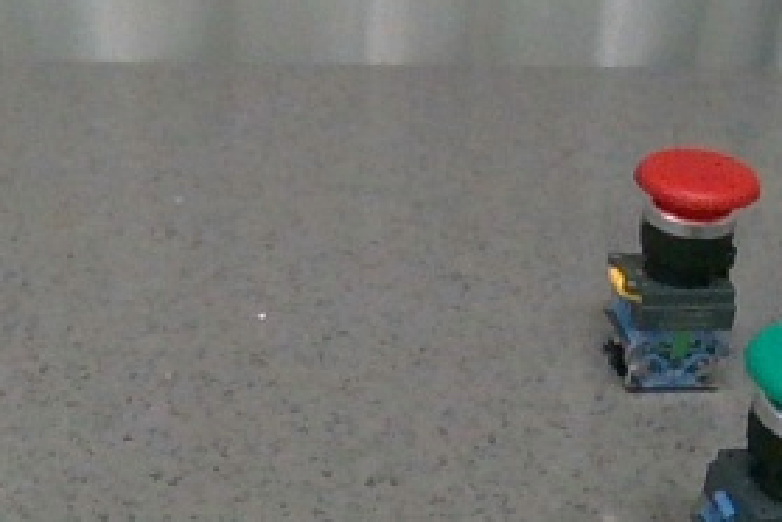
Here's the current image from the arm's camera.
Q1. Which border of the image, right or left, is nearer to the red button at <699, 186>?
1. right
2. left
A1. 1

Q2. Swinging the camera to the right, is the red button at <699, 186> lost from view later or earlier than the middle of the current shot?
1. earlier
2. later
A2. 2

